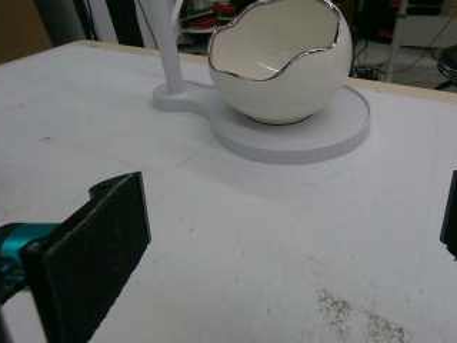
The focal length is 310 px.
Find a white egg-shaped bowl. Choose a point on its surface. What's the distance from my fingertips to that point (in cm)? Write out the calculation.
Where the fingertips would meet: at (285, 189), depth ≈ 11.2 cm
White egg-shaped bowl: at (280, 50), depth ≈ 32.6 cm
Ahead = object depth - fingertip depth = 32.6 - 11.2 = 21.4 cm
Right of the fingertips ≈ 1.2 cm
Down from the fingertips ≈ -13.3 cm
Total distance = sqrt(ahead^2 + right^2 + down^2) = sqrt(21.4^2 + 1.2^2 + (-13.3)^2) = 25.2 cm
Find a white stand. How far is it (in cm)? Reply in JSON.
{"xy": [317, 139], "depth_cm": 27.9}
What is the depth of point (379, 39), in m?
2.502
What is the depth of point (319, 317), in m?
0.167
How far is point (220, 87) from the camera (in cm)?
27.8
